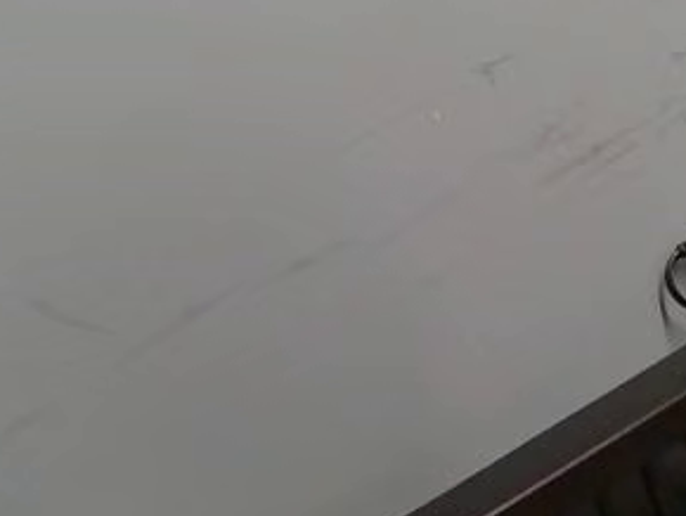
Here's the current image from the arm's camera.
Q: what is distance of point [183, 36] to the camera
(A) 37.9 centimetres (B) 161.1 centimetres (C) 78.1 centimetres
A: A
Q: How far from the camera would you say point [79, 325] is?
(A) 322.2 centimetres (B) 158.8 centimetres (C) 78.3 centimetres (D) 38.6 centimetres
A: D
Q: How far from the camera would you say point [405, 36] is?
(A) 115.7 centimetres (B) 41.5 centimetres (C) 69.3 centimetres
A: B
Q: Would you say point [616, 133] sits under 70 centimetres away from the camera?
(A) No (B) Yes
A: B
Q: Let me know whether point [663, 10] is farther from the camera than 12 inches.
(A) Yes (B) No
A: A
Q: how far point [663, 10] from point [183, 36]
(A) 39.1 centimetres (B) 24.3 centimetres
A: B
